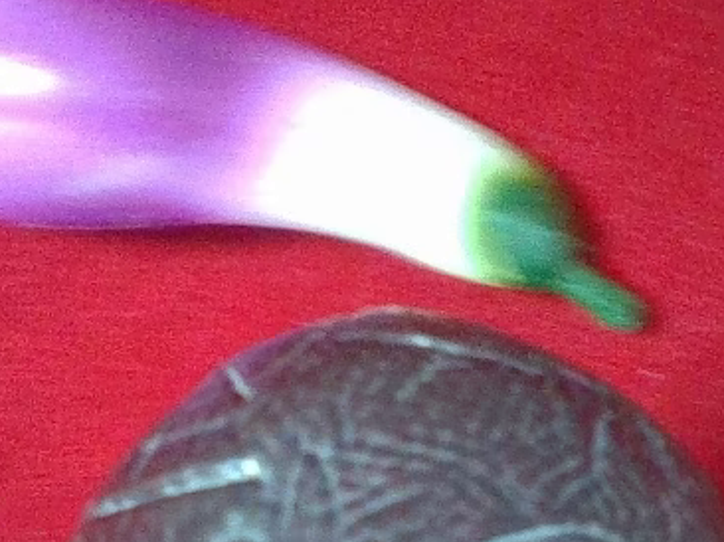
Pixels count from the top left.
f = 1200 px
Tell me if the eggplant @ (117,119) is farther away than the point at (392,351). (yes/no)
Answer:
yes
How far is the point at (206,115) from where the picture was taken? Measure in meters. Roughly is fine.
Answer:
approx. 0.23 m
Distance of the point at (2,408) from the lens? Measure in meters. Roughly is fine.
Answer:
approx. 0.28 m
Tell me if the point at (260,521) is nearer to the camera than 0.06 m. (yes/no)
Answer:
no
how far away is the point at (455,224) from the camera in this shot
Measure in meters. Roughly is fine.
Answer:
approx. 0.24 m
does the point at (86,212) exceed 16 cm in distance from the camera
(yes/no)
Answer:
yes
